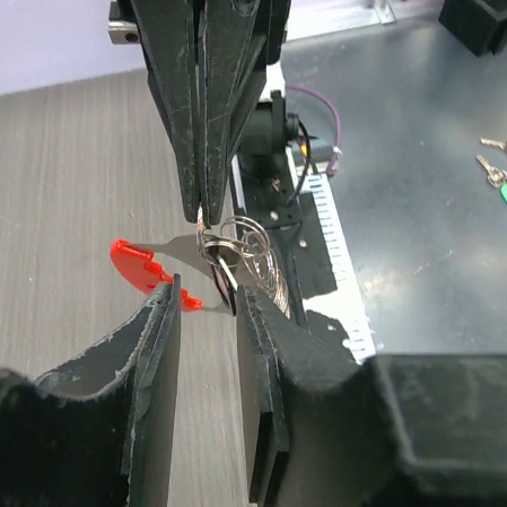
(1) Figure out whether the red strip at pixel 134,261 lies left or right of the hand.
Solution: left
(2) How far does the hand need to go straight ahead to be even with the red strip at pixel 134,261? Answer in cm.
Solution: about 5.3 centimetres
